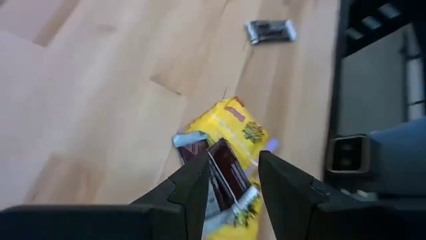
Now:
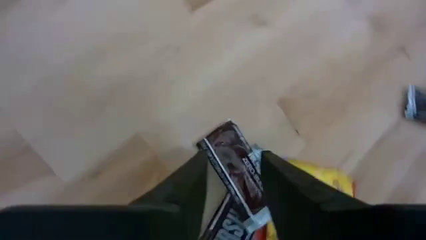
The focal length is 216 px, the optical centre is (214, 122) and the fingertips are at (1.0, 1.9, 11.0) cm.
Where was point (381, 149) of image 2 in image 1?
[247, 73]
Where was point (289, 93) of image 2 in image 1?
[158, 67]
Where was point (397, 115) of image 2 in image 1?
[248, 46]
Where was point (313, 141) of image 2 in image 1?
[193, 93]
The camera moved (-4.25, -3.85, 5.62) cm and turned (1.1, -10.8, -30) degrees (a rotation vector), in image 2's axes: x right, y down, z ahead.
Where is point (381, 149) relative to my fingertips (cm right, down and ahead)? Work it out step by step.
Same point in image 1: (247, 73)
Lens distortion: small
Without the rotation = (247, 73) rotated by (-1.1, 10.8, 30) degrees = (309, 110)
Shift in x = 309 - 381 = -72 px
Pixels from centre = 309 - 214 = 95 px
Depth = (focal length * move right - pixels from centre * move ahead) / shift = (216 * (-4.25) - 95 * 5.62) / (-72) = (-918 - 533.9) / (-72) = -1451.9 / (-72) = 20.2 cm
Right of the camera ≈ 15.8 cm
Down from the camera ≈ 2.5 cm
From the fingertips = (right, down, depth) - fingertips = (15.8, 2.5, 20.2) - (1.0, 1.9, 11.0) = (14.8, 0.6, 9.2) cm
Would closing now pinch that exact spot? no
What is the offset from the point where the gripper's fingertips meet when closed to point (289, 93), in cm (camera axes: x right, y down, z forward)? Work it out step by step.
Same point in image 1: (158, 67)
Lens distortion: small
Without the rotation = (158, 67) rotated by (-1.1, 10.8, 30) degrees = (231, 62)
Shift in x = 231 - 289 = -58 px
Pixels from centre = 231 - 214 = 17 px
Depth = (focal length * move right - pixels from centre * move ahead) / shift = (216 * (-4.25) - 17 * 5.62) / (-58) = (-918 - 95.54) / (-58) = -1013.54 / (-58) = 17.5 cm
Right of the camera = (x - centre x) * depth / focal length = (289 - 214) * 17.5 / 216 = 6.1 cm
Down from the camera = (y - centre y) * depth / focal length = (93 - 122) * 17.5 / 216 = -2.3 cm
From the fingertips = (right, down, depth) - fingertips = (6.1, -2.3, 17.5) - (1.0, 1.9, 11.0) = (5.1, -4.2, 6.5) cm
Would closing now pinch that exact spot? no
